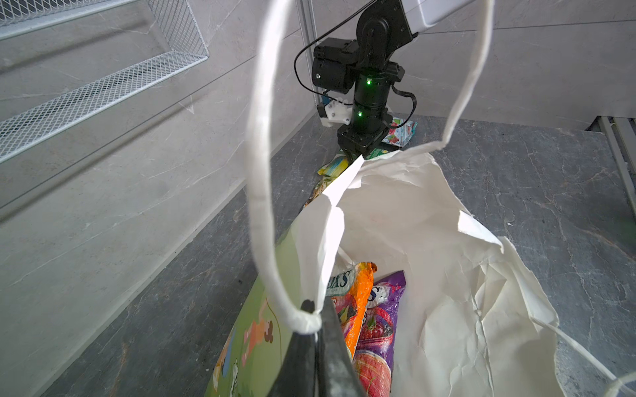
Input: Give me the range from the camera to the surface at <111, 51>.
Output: about 346 mm
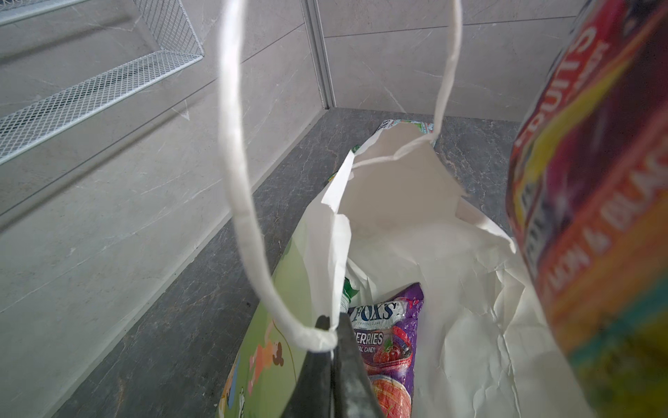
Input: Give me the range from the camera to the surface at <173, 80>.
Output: about 410 mm
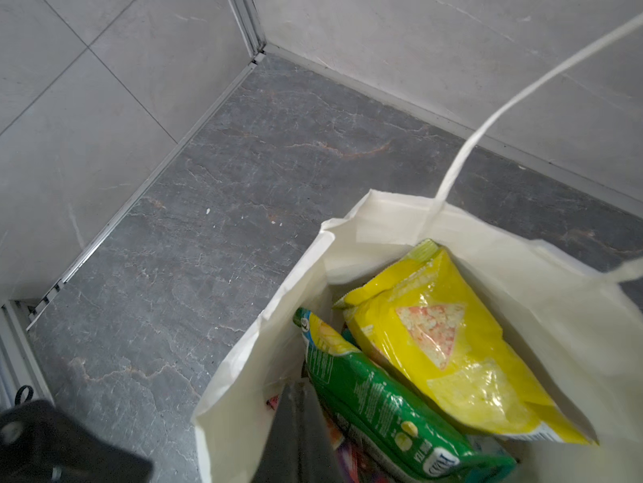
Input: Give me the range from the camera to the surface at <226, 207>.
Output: about 464 mm
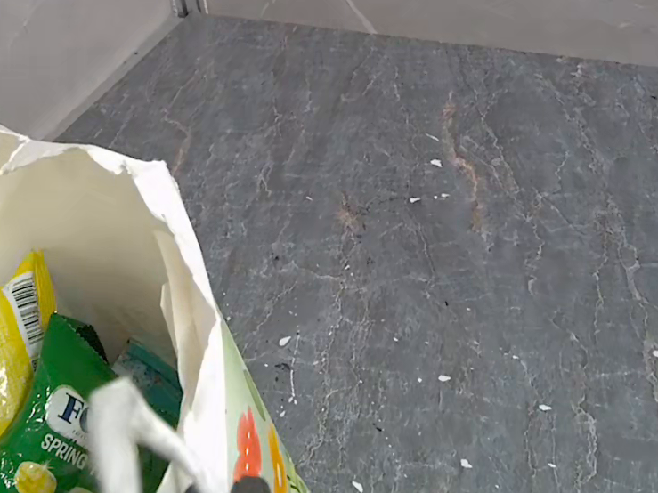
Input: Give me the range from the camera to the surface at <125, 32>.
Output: about 707 mm
